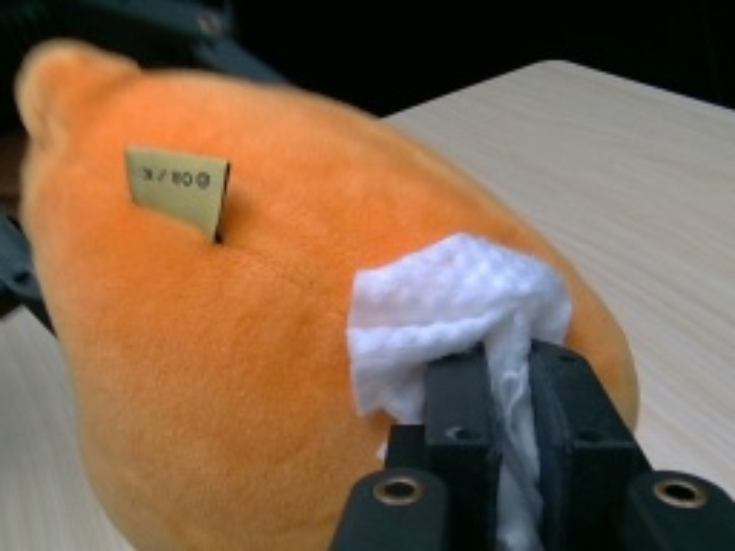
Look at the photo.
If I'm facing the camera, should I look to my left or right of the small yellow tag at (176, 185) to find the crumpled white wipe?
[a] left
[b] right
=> [a] left
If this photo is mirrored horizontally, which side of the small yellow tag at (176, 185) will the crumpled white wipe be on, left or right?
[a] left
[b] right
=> [a] left
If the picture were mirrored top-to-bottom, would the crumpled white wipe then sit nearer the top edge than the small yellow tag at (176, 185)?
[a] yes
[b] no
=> [a] yes
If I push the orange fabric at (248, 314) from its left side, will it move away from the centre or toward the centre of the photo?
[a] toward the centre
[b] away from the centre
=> [a] toward the centre
